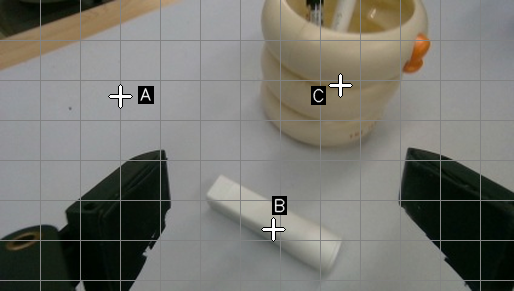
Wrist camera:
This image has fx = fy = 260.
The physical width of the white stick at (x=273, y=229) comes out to 1in.
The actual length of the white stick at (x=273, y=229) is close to 3in.
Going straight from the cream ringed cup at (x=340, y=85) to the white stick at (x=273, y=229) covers 4in.
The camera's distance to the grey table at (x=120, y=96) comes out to 10in.
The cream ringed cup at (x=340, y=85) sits 6in from the camera.
